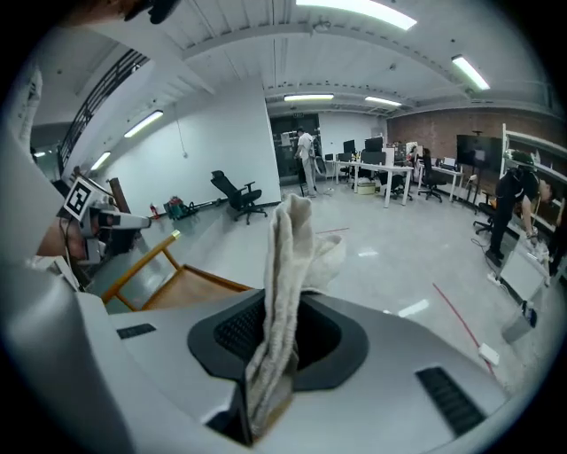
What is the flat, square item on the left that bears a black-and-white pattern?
It is a printed visual marker resembling a fiducial tag.

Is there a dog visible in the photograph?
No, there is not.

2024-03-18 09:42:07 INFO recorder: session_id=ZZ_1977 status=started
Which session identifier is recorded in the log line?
ZZ_1977

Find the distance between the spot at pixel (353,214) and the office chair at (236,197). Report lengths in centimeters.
203

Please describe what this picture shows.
A wide-angle view from a gripper holding a pale piece of fabric in a large indoor workspace with desks, chairs and several people in the background.

